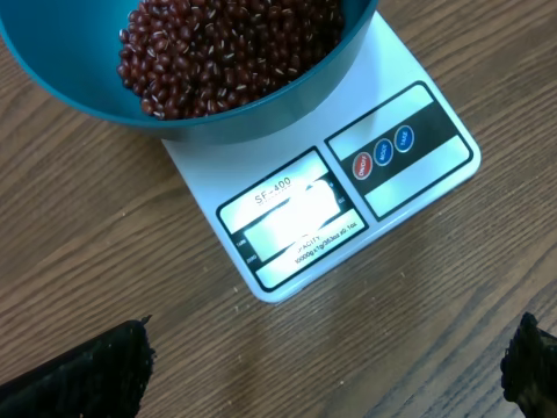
alignment move for the bowl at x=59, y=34? Use inches. left 5.1 and up 2.7
In the approach direction, what's the distance between the fingertips and the scale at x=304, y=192? Use inches. Leave out the unit. 4.9
Would moving the gripper 3.7 inches in its pointing direction leave it still before the bowl? Write 1 for yes and 0 for no. 1
